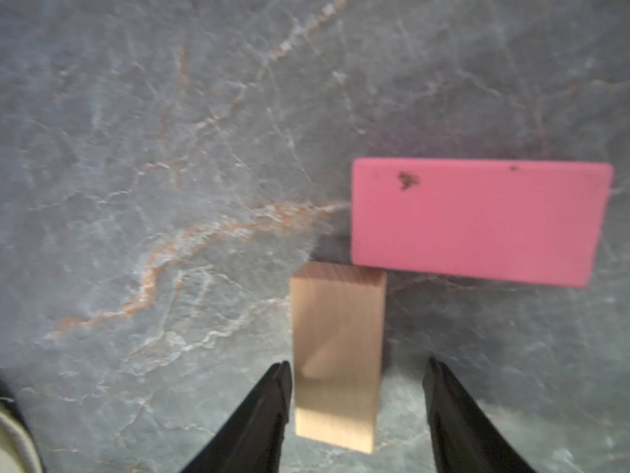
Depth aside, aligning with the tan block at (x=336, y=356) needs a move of 0.6 cm left and 1.7 cm up.
